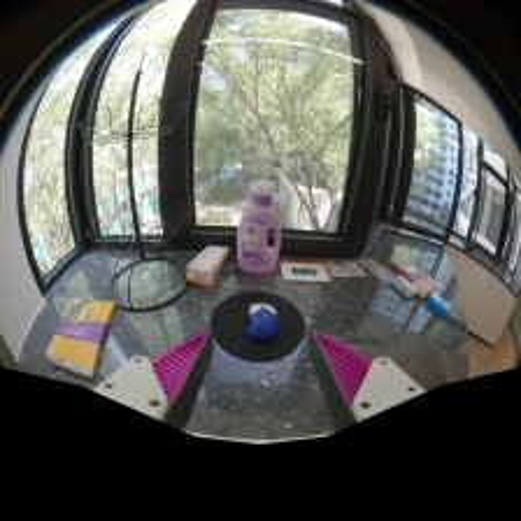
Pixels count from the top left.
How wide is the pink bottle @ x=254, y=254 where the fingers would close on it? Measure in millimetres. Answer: Approx. 118 mm
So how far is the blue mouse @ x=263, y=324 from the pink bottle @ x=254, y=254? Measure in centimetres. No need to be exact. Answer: Approx. 25 cm
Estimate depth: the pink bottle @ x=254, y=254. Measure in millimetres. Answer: Approx. 592 mm
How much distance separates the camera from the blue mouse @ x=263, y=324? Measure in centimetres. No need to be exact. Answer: Approx. 39 cm
